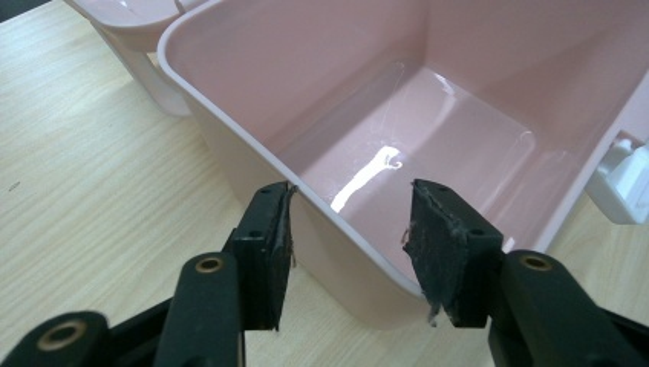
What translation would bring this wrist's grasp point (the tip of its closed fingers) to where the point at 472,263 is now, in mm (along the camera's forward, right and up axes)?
(-43, 21, -10)

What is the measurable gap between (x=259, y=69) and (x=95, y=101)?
18.6 centimetres

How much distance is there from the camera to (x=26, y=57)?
12.14 inches

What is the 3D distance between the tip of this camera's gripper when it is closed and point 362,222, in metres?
0.11

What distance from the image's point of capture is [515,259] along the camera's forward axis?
66 mm

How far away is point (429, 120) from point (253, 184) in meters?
0.17

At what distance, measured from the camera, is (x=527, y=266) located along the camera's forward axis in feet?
0.21

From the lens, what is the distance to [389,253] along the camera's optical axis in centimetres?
21.3

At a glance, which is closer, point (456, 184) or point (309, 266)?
point (309, 266)

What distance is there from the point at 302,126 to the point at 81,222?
170mm

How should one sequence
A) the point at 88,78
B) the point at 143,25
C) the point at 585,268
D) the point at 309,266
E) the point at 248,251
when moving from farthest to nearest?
the point at 88,78, the point at 585,268, the point at 309,266, the point at 143,25, the point at 248,251

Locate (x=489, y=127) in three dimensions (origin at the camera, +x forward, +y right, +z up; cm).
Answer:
(26.2, 13.2, 4.4)

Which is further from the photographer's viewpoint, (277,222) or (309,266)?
(309,266)

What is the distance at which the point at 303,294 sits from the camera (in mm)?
206

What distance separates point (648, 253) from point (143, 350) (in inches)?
11.64

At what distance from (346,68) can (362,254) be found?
190mm

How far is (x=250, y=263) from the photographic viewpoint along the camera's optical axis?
7.1 cm

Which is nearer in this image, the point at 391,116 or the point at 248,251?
the point at 248,251

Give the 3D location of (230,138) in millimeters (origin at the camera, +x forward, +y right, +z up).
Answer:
(113, -31, 15)

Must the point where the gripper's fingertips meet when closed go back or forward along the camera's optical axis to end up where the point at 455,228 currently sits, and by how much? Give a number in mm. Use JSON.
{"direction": "back", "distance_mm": 39}

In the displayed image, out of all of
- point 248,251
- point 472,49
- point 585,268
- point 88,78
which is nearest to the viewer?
point 248,251

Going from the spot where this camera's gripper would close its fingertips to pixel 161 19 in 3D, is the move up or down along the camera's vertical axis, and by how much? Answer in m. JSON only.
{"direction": "up", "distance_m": 0.082}

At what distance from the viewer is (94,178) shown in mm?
246

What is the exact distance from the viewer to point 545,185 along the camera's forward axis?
23.8 cm

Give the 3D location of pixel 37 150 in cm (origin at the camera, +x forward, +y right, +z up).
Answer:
(25.7, -22.4, 2.5)

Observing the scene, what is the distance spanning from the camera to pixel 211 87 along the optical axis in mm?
169

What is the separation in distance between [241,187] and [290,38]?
0.295ft
